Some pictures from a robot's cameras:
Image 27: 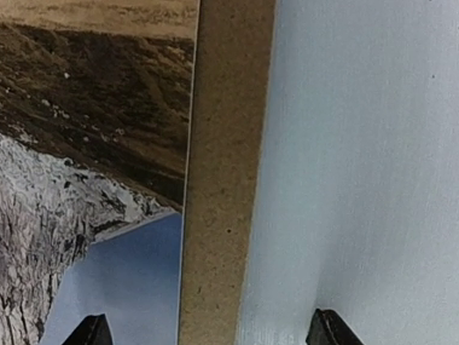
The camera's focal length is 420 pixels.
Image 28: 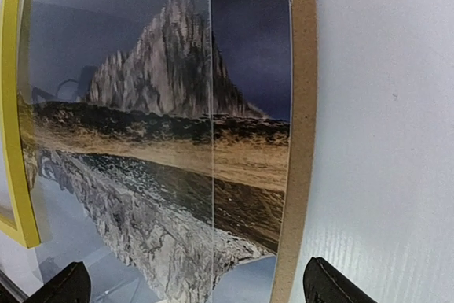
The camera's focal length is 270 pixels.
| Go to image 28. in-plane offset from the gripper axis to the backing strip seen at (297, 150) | Right 5 cm, then up 3 cm. |
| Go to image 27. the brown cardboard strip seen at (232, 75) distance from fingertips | 6 cm. |
